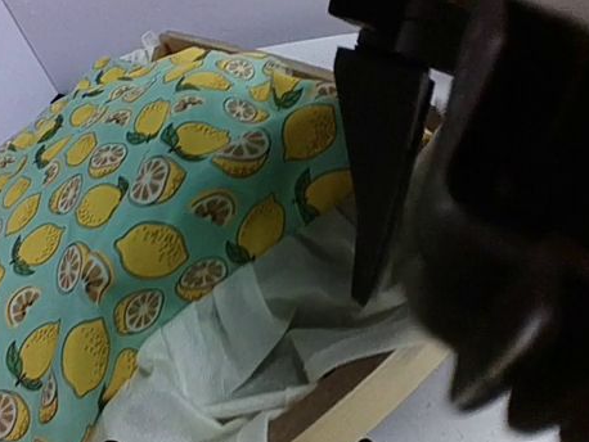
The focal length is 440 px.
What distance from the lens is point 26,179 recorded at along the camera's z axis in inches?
7.98

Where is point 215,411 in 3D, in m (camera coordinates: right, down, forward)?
(-0.025, 0.063, 0.134)

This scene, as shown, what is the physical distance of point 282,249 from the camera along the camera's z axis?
0.161m

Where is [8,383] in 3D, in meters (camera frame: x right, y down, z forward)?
(-0.105, 0.060, 0.131)

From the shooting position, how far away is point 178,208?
0.137 m

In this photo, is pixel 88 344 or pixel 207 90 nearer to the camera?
pixel 88 344

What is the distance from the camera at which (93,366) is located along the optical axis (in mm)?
123

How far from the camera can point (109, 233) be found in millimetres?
131

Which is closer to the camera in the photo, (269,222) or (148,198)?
(148,198)

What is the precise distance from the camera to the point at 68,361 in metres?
0.119

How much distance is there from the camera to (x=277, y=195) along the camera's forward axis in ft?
0.512

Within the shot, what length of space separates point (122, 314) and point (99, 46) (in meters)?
0.660

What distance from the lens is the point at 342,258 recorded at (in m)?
0.159

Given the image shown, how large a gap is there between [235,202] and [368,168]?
55 mm

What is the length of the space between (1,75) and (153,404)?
2.345 ft

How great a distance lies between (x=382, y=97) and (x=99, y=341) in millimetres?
109

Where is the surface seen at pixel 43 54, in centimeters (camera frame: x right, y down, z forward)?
(-44.5, -30.9, 66.5)

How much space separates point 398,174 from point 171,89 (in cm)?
12.8

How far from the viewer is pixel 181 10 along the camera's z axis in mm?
580

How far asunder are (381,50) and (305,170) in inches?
2.59

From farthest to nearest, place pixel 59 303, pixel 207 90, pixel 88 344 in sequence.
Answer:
pixel 207 90 → pixel 59 303 → pixel 88 344

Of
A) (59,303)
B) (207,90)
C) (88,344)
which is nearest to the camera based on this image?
(88,344)

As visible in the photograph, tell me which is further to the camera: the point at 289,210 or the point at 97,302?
the point at 289,210
